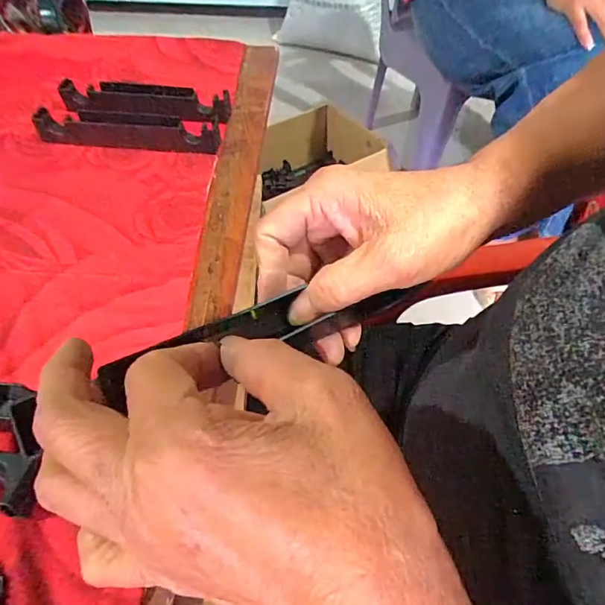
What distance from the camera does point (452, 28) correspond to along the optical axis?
2.612 feet

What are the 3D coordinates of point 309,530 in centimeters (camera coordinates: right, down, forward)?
(0.2, 5.9, 11.8)

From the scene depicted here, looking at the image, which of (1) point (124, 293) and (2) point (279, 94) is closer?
(1) point (124, 293)

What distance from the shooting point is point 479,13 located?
735 mm

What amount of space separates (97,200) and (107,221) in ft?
0.111

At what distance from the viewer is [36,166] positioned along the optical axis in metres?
0.479

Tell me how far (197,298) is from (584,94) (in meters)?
0.298

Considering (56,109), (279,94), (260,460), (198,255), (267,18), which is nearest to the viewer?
(260,460)

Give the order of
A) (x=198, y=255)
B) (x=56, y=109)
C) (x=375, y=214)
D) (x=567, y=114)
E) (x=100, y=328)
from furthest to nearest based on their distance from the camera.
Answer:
(x=56, y=109) > (x=198, y=255) > (x=100, y=328) > (x=567, y=114) > (x=375, y=214)

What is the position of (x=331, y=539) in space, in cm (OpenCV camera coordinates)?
(0.8, 6.1, 11.7)

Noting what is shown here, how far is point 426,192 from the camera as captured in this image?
8.46 inches

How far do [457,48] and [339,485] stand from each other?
2.941ft

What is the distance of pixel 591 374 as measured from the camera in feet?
0.546

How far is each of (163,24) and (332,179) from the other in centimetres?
193.2

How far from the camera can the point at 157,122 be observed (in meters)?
0.474

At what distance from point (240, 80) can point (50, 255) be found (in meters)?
0.337

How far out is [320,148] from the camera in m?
1.176

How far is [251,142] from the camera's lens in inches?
19.84

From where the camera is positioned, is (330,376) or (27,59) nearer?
(330,376)

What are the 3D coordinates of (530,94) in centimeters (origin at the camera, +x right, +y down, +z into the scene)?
(35.3, -32.2, 70.3)

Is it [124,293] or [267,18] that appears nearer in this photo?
[124,293]

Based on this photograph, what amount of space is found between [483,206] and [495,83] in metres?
0.684

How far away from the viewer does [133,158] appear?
48.4cm
